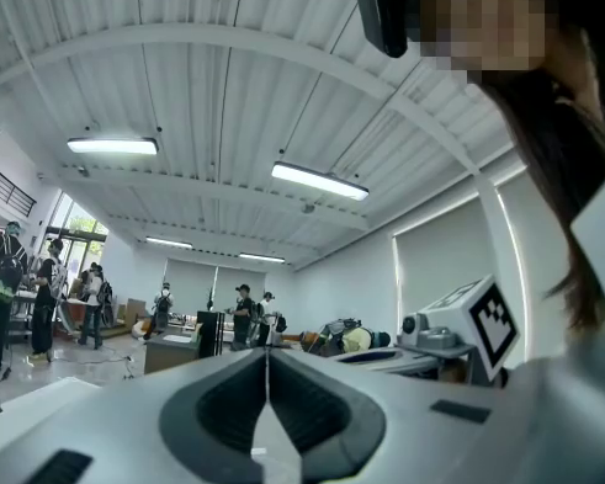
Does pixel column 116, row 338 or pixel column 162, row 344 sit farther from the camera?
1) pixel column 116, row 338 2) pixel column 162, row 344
1
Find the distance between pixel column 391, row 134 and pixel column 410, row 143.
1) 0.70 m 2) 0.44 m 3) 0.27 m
3
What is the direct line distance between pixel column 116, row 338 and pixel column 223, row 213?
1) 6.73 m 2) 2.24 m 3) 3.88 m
3
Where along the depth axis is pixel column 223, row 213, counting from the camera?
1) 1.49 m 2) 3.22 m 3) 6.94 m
2
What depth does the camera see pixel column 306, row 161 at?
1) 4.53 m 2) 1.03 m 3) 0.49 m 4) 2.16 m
4
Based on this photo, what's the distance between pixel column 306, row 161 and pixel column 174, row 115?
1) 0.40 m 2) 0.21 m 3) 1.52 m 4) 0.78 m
3
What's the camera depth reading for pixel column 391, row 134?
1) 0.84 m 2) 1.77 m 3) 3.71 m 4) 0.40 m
2
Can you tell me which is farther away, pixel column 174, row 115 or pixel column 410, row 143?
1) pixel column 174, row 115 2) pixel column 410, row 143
2
